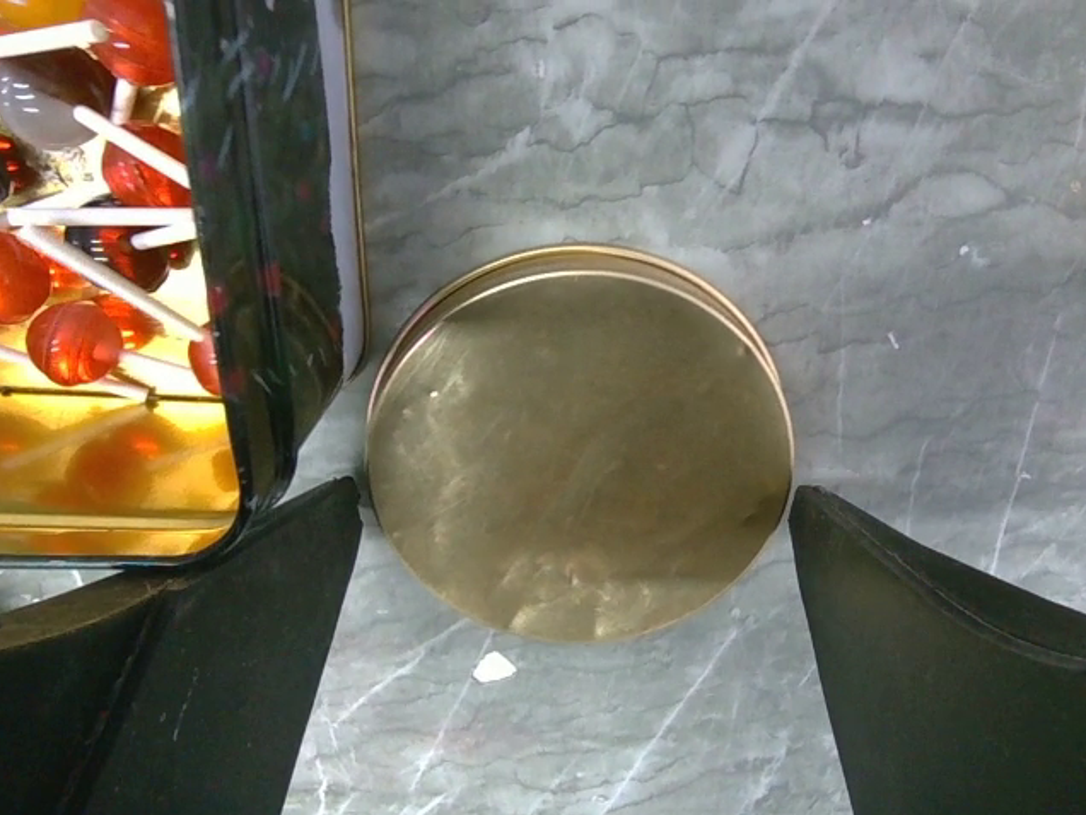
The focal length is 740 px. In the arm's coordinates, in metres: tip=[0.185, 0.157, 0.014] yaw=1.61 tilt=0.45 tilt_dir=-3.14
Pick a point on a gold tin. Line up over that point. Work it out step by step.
Gold tin: at (579, 436)
Going straight down, the gripper lands at: (572, 499)
Error right in the picture: about 0.002 m
Error up in the picture: about 0.016 m
Picture right, in the arm's axes = (cos(yaw), sin(yaw)) = (cos(1.61), sin(1.61)) = (-0.039, 0.999)
Picture up, in the arm's axes = (-sin(yaw), cos(yaw)) = (-0.999, -0.039)
Move = error right * picture right + error up * picture up = 0.002 * (-0.039, 0.999) + 0.016 * (-0.999, -0.039) = (-0.016, 0.001) m
New position = tip + move = (0.185, 0.157) + (-0.016, 0.001) = (0.169, 0.158) m
Length of the move = sqrt((-0.016)^2 + 0.001^2) = 0.016 m
Lined up before moving (within 0.02 m)? 0.016 < 0.02, so yes
